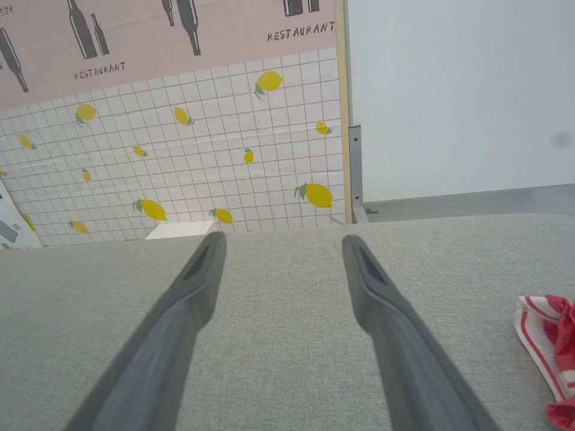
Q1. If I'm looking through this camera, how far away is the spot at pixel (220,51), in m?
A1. approx. 0.778 metres

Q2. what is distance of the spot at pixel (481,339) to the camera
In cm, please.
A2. approx. 24.3 centimetres

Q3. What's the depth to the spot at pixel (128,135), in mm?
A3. approx. 909 millimetres

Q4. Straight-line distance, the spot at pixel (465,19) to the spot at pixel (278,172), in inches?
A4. approx. 27.4 inches

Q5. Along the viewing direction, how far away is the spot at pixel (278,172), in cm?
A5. approx. 91.7 centimetres

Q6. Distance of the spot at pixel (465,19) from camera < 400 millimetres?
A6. no

